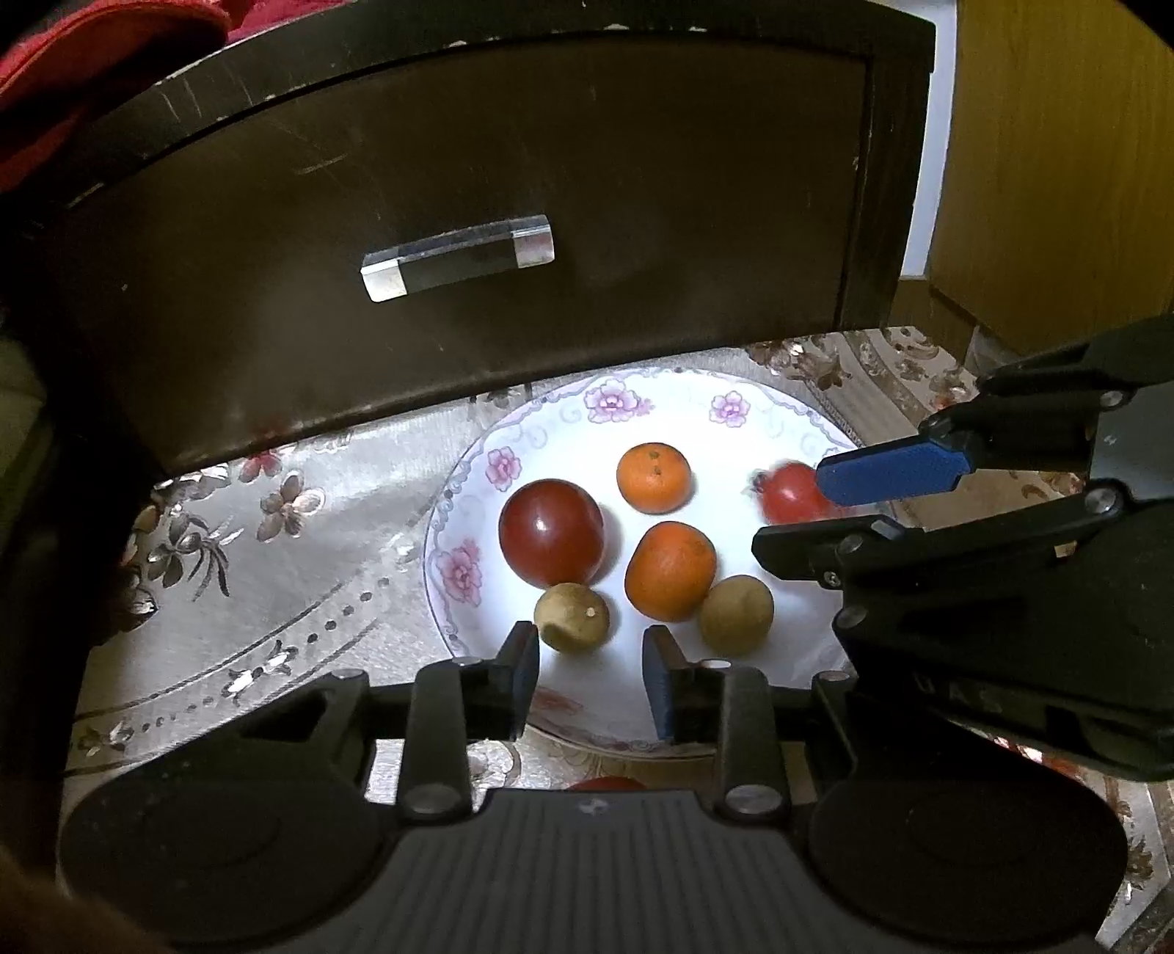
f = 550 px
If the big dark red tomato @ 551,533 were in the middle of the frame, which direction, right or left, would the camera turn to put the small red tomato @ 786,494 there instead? right
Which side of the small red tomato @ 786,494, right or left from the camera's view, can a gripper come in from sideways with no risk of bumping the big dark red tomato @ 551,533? right
